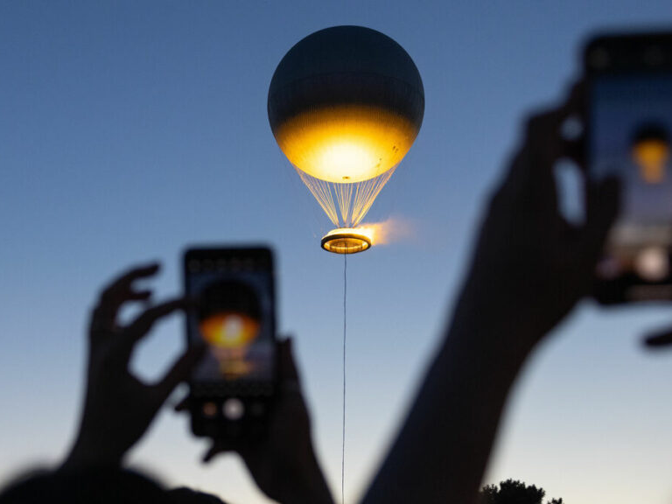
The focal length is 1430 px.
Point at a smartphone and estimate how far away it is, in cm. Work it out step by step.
Location: (656, 156)
Endpoints: (656, 32), (656, 298)
Size in the image = 298 - 32 = 266 px
Physical size ≈ 14.5 cm
Distance from the camera = focal length * physical size / size in the image = 1430 * 14.5 / 266 = 78.0 cm
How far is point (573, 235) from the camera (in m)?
0.751
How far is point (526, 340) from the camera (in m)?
0.743
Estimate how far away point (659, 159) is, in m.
0.777
